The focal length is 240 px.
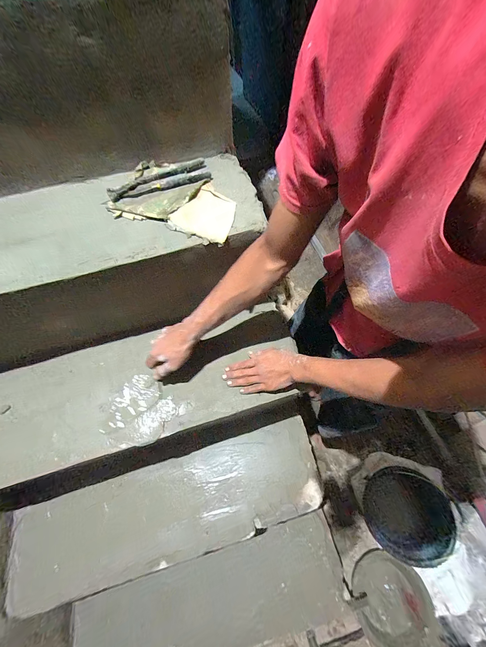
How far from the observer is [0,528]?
63.3 cm

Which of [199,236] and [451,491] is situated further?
[451,491]

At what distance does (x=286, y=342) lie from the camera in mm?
652

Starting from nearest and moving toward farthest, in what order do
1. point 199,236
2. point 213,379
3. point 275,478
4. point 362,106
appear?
point 362,106
point 199,236
point 213,379
point 275,478

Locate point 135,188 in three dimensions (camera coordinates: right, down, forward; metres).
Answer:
(-0.235, -0.294, 0.518)

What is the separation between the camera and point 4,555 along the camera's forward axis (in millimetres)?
623

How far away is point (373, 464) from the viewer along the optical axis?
1141mm

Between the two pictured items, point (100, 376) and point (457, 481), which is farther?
point (457, 481)

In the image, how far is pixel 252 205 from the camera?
495mm

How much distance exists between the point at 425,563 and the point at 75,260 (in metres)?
1.46

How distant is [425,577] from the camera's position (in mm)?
939

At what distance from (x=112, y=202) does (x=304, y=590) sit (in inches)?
49.03

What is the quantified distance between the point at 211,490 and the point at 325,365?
52.6 centimetres

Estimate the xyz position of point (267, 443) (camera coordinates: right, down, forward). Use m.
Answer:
(0.076, 0.368, 0.729)

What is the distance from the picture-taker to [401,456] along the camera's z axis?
1.13m

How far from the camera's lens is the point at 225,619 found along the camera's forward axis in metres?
0.73

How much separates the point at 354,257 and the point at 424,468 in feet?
4.24

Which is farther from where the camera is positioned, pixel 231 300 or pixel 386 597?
pixel 386 597

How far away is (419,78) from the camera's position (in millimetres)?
171

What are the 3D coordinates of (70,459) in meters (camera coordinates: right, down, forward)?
(-0.379, 0.300, 0.523)

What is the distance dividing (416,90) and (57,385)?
0.80 meters

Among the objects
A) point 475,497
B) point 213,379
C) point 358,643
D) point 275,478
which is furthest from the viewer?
point 475,497

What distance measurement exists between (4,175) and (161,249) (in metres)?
0.47
